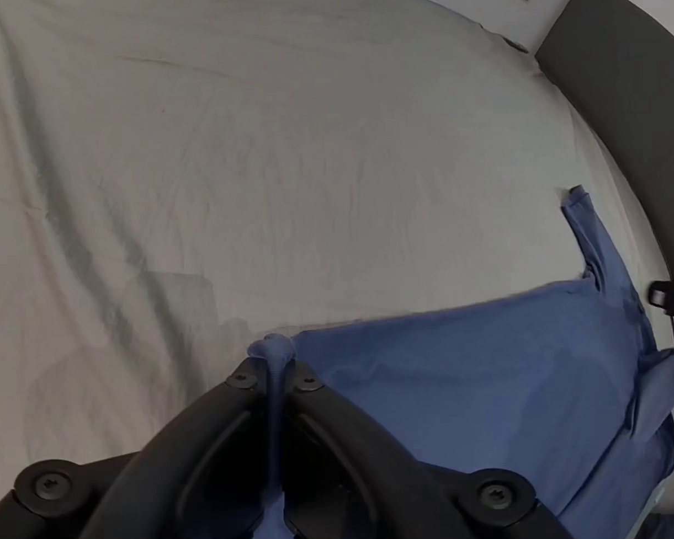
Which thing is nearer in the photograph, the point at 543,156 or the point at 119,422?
the point at 119,422

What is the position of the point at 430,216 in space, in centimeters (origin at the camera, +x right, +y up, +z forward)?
(8.4, 4.5, 27.1)

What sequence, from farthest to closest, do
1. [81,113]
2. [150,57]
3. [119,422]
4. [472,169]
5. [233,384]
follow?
1. [472,169]
2. [150,57]
3. [81,113]
4. [119,422]
5. [233,384]

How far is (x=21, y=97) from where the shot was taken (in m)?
0.155

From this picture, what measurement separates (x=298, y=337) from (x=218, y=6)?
0.463 metres

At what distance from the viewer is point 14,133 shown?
0.473ft

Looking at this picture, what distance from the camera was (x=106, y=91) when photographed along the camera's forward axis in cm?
19.5

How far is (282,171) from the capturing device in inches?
9.04

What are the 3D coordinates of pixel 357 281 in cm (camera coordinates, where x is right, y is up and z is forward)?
(1.4, -0.8, 21.6)

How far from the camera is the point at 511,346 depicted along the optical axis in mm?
232

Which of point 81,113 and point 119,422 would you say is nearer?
point 119,422

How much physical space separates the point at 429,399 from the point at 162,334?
16.4 cm

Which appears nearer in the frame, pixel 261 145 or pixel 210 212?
pixel 210 212

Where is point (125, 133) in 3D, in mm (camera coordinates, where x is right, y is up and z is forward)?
(-162, 102, 188)

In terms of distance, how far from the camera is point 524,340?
241 millimetres

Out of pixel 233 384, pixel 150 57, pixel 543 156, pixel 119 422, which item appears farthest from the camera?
pixel 543 156

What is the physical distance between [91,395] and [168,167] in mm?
159

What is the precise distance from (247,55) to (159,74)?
106mm

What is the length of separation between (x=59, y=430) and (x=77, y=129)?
8.70 inches

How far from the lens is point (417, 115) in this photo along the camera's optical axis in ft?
1.122

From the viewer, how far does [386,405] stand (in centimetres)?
17.6

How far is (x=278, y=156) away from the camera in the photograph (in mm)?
235

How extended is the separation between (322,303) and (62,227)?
177 mm
